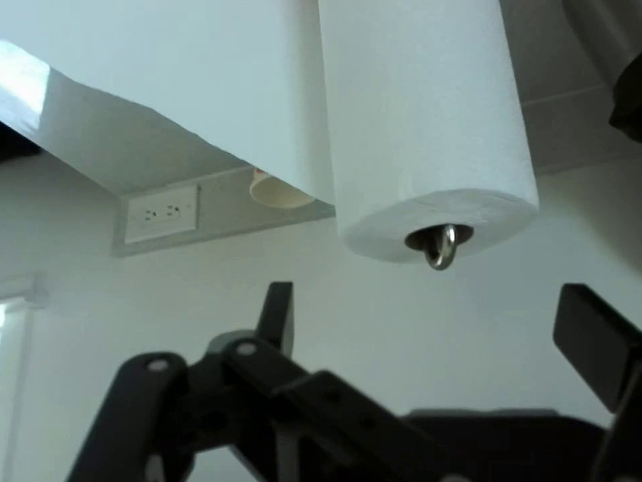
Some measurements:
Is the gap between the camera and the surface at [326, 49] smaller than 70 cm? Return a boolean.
True

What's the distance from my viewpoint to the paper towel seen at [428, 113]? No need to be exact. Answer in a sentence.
The paper towel seen at [428, 113] sits about 27 cm away.

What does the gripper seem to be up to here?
It seems to be reaching toward the hanging roll of paper towels, perhaps to grab or tear some off.

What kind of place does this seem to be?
Indoors, by a pale wall

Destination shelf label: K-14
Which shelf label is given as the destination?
The destination shelf label is K-14.

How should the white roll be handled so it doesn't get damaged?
Hold it gently around its sides without squeezing hard, so the soft layers don't get crushed or torn.

